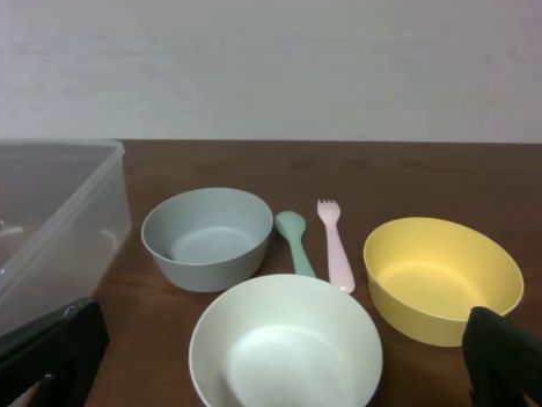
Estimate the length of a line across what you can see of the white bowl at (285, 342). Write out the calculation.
Actual size ≈ 11.9 cm
Opposite edges: (191, 340), (379, 340)
Size in pixels = 379 - 191 = 188 px
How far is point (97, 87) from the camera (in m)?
0.574
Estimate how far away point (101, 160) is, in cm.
36.4
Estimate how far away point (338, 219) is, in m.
0.423
